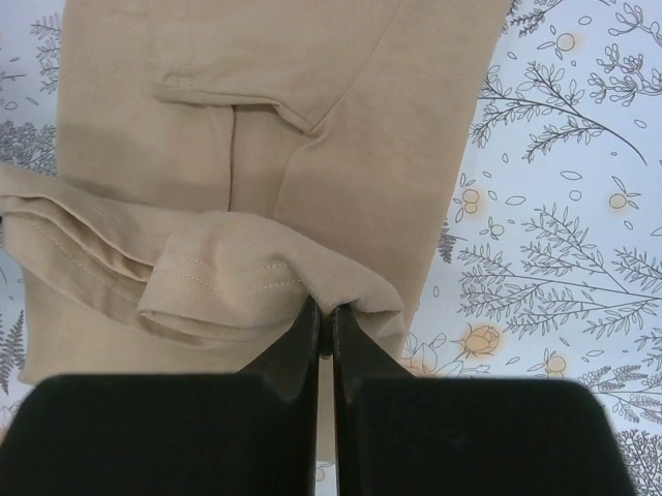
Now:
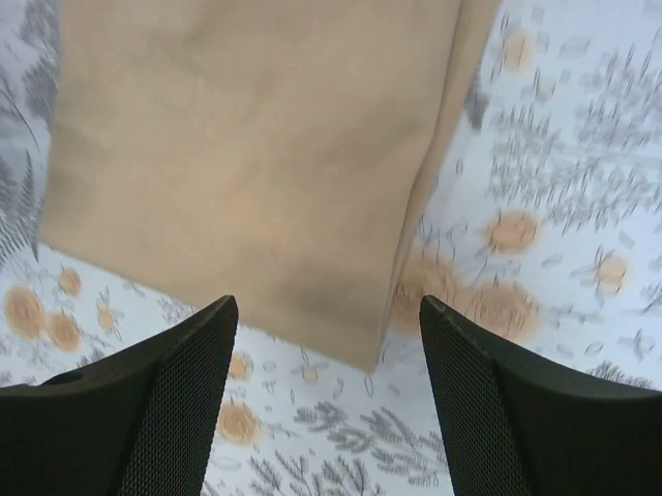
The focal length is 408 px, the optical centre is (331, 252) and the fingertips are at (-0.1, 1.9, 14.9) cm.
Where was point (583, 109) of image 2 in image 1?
[525, 248]
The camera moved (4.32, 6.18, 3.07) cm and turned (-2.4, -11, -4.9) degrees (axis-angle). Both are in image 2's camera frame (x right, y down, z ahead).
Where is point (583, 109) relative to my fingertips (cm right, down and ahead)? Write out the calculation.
Match in image 1: (525, 248)
Lens distortion: small
Without the rotation = (525, 248) rotated by (2.4, 11, 4.9) degrees = (633, 252)
Shift in y = 252 − 109 = 143 px
Pixels from centre = 252 − 252 = 0 px
Depth = (focal length × move down − pixels from centre × move ahead) ÷ shift = (408 × 6.18 − 0 × 3.07) ÷ 143 = (2521.44 − 0) ÷ 143 = 2521.44 ÷ 143 = 17.6 cm
Right of the camera ≈ 11.1 cm
Down from the camera ≈ -6.3 cm
Offset = (right, down, depth) − fingertips = (11.1, -6.3, 17.6) − (-0.1, 1.9, 14.9) = (11.2, -8.2, 2.7) cm
Between the fingers? no
